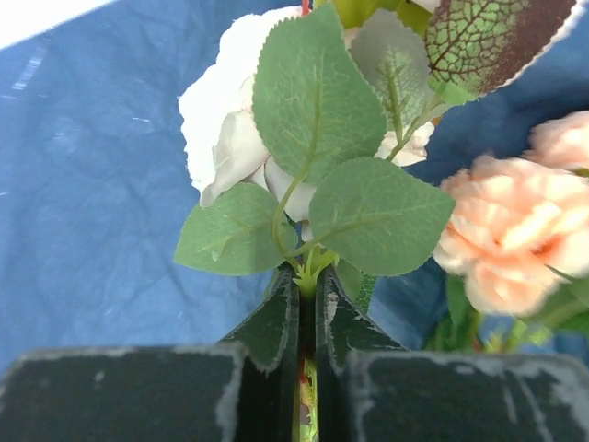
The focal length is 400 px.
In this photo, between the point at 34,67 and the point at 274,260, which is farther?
the point at 34,67

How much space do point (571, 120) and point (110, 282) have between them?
0.697ft

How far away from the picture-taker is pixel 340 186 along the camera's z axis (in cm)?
9.9

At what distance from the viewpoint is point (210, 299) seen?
7.55 inches

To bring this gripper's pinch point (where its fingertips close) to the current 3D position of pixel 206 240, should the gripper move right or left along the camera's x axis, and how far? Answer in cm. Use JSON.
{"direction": "left", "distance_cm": 3.0}

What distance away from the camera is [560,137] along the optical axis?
0.152 metres

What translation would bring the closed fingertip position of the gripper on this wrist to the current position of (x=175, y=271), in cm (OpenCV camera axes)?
(-6.1, 0.4, 4.0)

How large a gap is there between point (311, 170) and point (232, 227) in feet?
0.094

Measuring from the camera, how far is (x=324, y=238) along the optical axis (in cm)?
10.5

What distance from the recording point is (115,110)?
177 mm

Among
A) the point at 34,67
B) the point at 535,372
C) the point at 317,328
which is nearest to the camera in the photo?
the point at 535,372

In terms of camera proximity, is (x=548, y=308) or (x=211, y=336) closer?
(x=548, y=308)

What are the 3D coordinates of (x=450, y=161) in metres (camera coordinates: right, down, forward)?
(0.073, -0.028, 0.183)

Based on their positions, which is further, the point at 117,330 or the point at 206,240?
the point at 117,330

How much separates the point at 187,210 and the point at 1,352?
111 mm

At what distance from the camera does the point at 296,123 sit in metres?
0.094

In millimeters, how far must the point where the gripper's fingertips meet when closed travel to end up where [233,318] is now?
63

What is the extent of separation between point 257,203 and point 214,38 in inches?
3.91

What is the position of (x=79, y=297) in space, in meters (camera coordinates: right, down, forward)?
(-0.100, 0.036, 0.189)

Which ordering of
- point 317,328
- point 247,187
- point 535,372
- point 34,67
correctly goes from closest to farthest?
point 535,372 → point 317,328 → point 247,187 → point 34,67

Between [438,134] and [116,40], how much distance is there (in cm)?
14.7

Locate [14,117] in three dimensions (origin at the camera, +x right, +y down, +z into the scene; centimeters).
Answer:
(-12.0, -4.5, 17.6)

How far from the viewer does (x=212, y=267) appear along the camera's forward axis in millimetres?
115

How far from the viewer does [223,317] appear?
19.3 cm

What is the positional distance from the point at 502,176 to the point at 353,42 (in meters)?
0.092

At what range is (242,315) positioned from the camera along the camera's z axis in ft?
0.634

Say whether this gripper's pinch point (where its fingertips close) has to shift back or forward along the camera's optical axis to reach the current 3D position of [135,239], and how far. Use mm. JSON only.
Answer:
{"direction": "forward", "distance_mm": 37}
